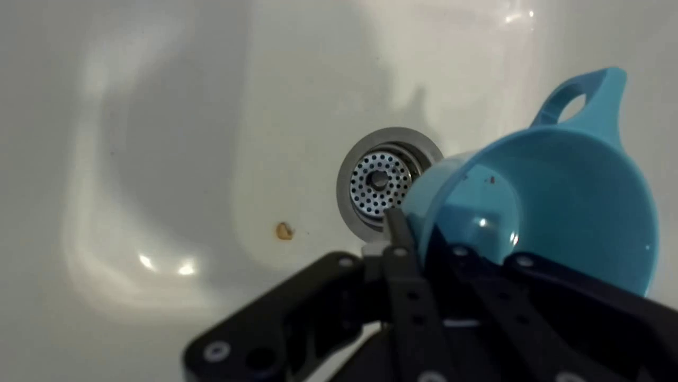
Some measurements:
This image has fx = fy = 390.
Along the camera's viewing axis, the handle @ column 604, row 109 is 14 cm out.
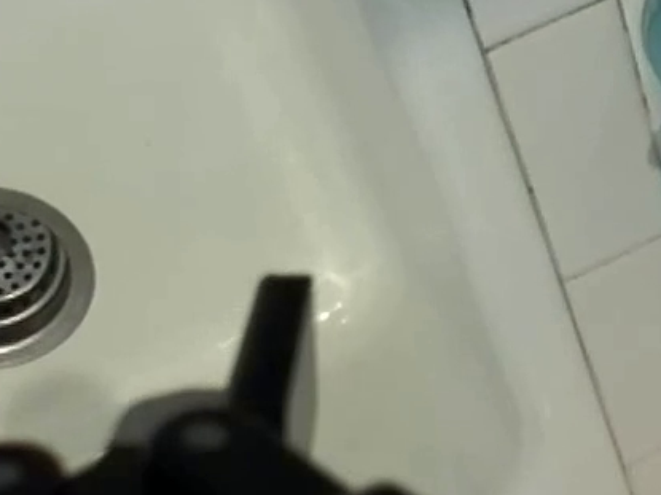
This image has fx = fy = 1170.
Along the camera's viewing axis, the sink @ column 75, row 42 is 60 cm out.
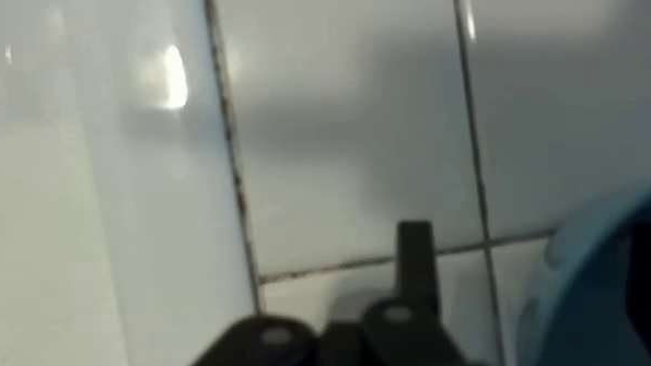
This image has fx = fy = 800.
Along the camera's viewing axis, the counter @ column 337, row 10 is 19 cm out.
